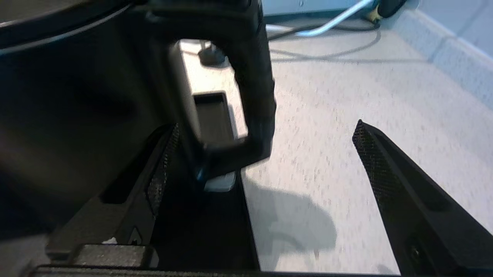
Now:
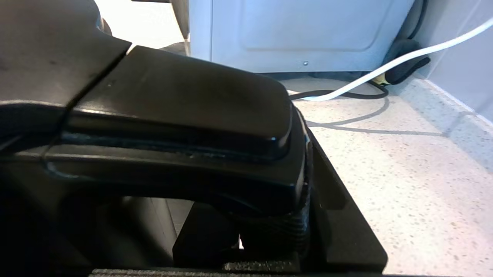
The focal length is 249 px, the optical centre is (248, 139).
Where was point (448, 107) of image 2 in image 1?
[433, 34]
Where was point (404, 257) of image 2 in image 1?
hidden
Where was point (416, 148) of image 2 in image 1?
[401, 73]
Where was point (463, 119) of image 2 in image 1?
[445, 43]
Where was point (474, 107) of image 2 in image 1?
[456, 30]
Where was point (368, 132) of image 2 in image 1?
[358, 62]
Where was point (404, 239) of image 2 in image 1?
hidden
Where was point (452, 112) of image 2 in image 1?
[436, 38]
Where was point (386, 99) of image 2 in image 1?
[378, 33]
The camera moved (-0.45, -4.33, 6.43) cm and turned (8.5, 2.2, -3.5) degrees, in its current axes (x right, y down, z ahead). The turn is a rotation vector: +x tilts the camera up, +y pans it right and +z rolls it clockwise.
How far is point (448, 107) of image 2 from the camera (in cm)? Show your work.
In image 1: (433, 34)
Lens distortion: small
With the camera's turn undone = (433, 34) rotated by (-8.5, -2.2, 3.5) degrees = (415, 88)
Disparity in x = 415 - 448 = -33 px
Pixels from centre = 415 - 248 = 167 px
Depth = (focal length * move right - pixels from centre * move ahead) / disparity = (249 * (-0.45) - 167 * 6.43) / (-33) = (-112.05 - 1073.81) / (-33) = -1185.86 / (-33) = 35.9 cm
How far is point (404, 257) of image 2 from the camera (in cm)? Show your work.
In image 1: hidden, so can't triangulate
Depth ~ 22.6 cm
